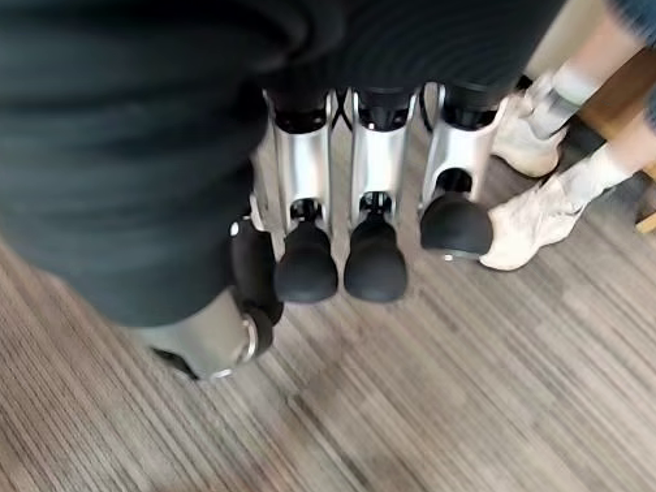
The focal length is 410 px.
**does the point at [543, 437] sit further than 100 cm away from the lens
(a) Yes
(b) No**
b

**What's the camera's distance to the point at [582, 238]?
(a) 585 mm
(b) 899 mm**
b

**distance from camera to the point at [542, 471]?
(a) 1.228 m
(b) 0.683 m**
b

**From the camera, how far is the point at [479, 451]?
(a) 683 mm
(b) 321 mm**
a

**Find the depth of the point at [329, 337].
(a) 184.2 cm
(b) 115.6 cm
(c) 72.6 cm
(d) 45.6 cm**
c

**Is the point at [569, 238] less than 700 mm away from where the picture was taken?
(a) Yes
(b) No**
b

